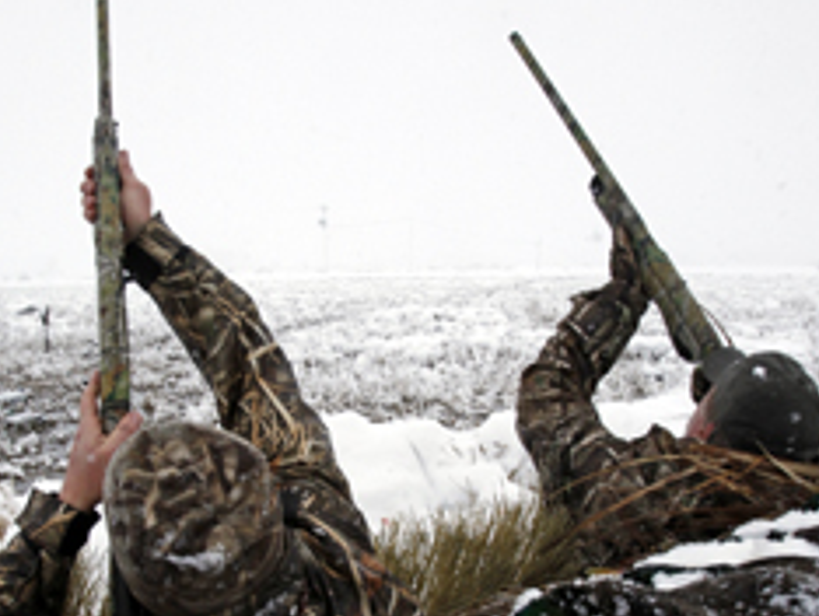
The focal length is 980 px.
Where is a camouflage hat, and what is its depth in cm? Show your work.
Location: (194, 519)
Edge pixels: (169, 421), (211, 610)
Apparent span = √((211 − 169)² + (610 − 421)²) = 194 px
Physical span ≈ 19.3 cm
Distance = focal length × physical span / apparent span = 980 × 19.3 / 194 = 97.5 cm
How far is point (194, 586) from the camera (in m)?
0.979
